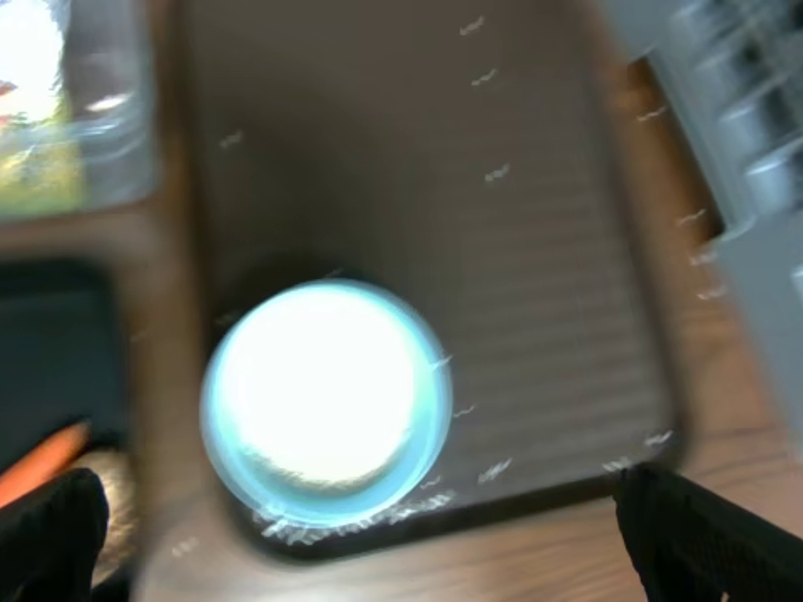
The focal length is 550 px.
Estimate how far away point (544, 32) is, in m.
0.409
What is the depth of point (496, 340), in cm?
34.6
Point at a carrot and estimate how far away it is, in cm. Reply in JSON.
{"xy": [46, 460], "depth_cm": 27.1}
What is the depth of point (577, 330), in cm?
35.7
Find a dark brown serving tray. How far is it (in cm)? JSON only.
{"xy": [405, 156], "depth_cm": 36.5}
